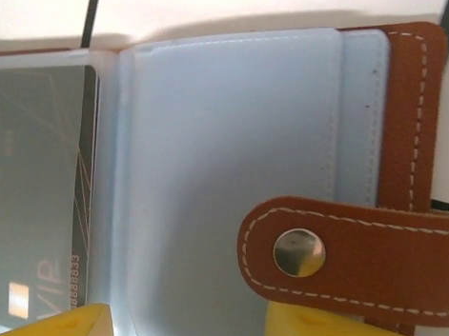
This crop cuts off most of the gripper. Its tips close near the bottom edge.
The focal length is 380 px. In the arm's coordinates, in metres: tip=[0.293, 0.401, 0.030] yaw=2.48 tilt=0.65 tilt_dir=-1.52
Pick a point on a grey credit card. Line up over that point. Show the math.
Grey credit card: at (27, 133)
Going straight down, the gripper lands at: (197, 315)
Error right in the picture ≈ -0.056 m
Error up in the picture ≈ 0.052 m
Picture right, in the arm's axes = (cos(yaw), sin(yaw)) = (cos(2.48), sin(2.48)) = (-0.789, 0.614)
Picture up, in the arm's axes = (-sin(yaw), cos(yaw)) = (-0.614, -0.789)
Move = error right · picture right + error up · picture up = -0.056 · (-0.789, 0.614) + 0.052 · (-0.614, -0.789) = (0.012, -0.075) m
New position = tip + move = (0.293, 0.401) + (0.012, -0.075) = (0.305, 0.326) m
Distance to move = √(0.012² + (-0.075)²) = 0.076 m
Already lined up (within 0.02 m)? 0.076 ≥ 0.02, so no
